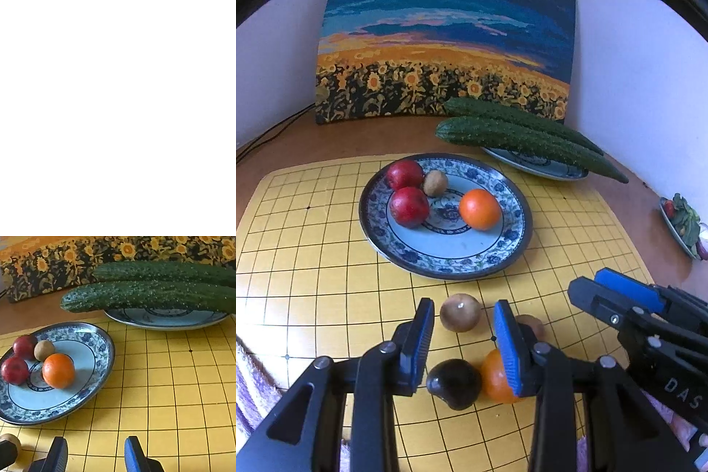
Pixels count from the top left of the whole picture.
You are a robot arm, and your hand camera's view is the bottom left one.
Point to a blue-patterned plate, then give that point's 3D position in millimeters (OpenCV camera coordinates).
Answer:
(96,377), at (-20, 22, 200)

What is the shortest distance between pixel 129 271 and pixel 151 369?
0.174m

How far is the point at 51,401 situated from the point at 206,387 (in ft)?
0.479

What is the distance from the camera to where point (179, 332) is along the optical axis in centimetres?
24.3

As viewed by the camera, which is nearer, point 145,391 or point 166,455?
point 166,455

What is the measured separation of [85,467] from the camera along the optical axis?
14.2 cm

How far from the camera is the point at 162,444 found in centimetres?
14.7

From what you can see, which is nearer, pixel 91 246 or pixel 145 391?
pixel 145 391

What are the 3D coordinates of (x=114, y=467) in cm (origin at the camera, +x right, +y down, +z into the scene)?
(-0.1, 8.3, 13.9)

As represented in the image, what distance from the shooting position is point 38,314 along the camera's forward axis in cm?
35.6

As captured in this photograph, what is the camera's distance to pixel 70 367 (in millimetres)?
189

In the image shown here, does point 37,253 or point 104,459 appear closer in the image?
point 104,459

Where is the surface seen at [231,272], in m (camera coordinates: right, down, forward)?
(0.157, -0.118, 0.250)

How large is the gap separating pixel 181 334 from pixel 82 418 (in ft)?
0.478

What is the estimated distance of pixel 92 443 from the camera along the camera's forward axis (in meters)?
0.156

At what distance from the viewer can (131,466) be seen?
0.088 meters

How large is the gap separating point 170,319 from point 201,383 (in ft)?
0.302

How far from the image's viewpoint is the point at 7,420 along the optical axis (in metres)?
0.167
